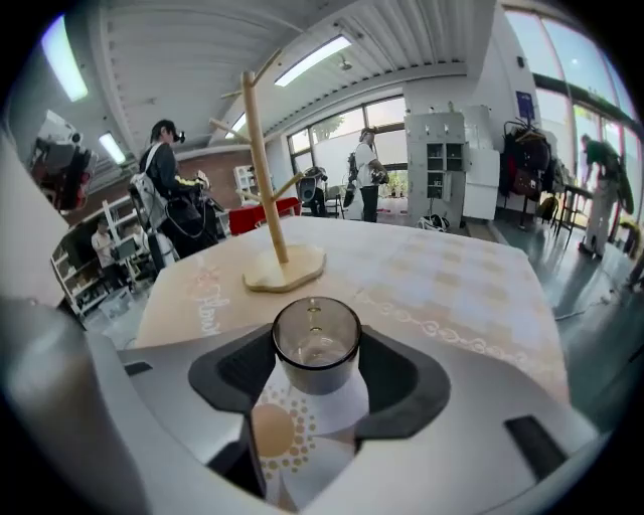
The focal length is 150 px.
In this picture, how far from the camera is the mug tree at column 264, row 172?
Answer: 0.204 meters
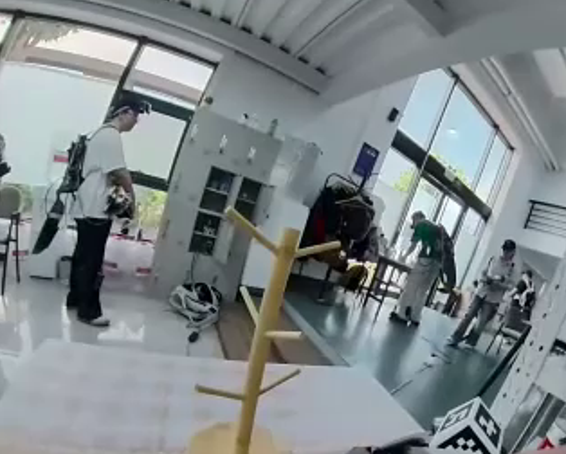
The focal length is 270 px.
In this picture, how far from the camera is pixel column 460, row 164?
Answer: 4.624 meters
